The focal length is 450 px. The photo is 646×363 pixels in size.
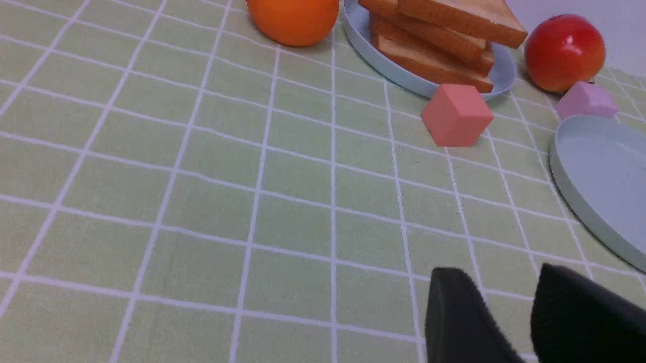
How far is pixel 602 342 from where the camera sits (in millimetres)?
92

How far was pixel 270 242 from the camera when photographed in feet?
0.80

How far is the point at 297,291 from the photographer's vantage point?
0.23m

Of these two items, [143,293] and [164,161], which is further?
[164,161]

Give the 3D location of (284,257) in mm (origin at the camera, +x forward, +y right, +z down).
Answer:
(242, -22, 37)

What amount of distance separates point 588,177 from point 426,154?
6.41 inches

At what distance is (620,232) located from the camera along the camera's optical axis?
1.187ft

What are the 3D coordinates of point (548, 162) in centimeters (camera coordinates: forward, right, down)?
(39.8, 19.3, -2.1)

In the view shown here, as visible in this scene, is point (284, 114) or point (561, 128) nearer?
point (284, 114)

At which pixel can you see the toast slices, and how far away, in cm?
[444,30], 38.7 cm

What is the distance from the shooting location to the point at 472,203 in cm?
32.5

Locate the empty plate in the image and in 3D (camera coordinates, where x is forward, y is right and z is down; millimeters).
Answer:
(600, 172), at (413, 248, -14)

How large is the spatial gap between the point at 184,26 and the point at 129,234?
0.20m

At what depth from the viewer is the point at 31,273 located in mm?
194

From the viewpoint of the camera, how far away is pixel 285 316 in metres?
0.22

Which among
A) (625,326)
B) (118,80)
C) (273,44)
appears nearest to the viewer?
(625,326)

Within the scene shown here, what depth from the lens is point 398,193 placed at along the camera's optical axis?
1.004ft

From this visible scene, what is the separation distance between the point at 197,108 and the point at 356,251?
13.8cm

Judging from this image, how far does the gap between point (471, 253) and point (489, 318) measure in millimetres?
214
